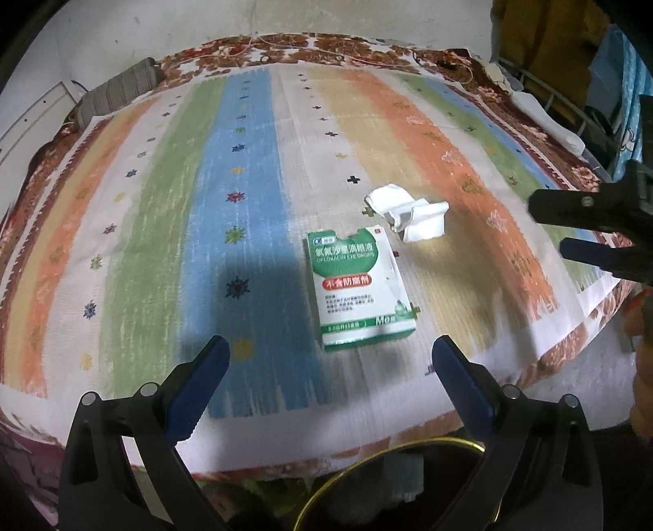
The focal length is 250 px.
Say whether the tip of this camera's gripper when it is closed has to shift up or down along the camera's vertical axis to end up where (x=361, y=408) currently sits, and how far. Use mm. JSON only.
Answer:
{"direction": "down", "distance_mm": 71}

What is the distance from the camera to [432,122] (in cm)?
43.1

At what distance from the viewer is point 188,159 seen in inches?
12.28

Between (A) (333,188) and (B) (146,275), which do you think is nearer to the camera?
(B) (146,275)

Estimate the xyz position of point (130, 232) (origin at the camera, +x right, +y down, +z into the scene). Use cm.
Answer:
(-24.8, -4.7, 23.6)

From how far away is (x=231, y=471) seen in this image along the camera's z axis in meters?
0.138

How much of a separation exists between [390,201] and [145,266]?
11.10 inches

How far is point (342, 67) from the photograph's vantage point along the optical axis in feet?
1.980

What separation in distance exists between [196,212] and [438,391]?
0.309 m

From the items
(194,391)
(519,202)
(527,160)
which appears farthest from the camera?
(527,160)

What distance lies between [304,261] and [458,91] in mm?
888

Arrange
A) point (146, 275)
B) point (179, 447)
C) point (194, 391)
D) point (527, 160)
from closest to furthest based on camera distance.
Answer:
1. point (194, 391)
2. point (179, 447)
3. point (146, 275)
4. point (527, 160)

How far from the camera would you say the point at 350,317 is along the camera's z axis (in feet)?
0.583

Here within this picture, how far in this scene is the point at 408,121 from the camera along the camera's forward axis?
414mm

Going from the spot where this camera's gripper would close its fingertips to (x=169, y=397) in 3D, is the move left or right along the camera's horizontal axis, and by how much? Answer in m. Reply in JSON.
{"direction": "left", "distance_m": 0.052}

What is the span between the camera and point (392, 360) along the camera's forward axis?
0.188m

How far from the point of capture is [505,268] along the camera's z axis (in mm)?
251

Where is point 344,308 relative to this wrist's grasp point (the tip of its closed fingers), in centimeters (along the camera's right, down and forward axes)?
(1.0, -0.7, 5.0)

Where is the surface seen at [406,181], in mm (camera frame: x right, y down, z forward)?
(102, -120, 312)

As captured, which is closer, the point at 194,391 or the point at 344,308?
the point at 194,391

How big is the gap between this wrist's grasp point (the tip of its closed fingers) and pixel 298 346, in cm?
6.9

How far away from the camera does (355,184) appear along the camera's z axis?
0.968 feet

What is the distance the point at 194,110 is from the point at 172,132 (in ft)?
0.315

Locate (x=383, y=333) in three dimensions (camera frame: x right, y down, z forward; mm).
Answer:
(38, 45, 173)

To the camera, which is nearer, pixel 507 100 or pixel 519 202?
pixel 519 202

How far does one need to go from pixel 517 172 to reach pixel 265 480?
2.065ft

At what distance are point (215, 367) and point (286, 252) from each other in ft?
0.510
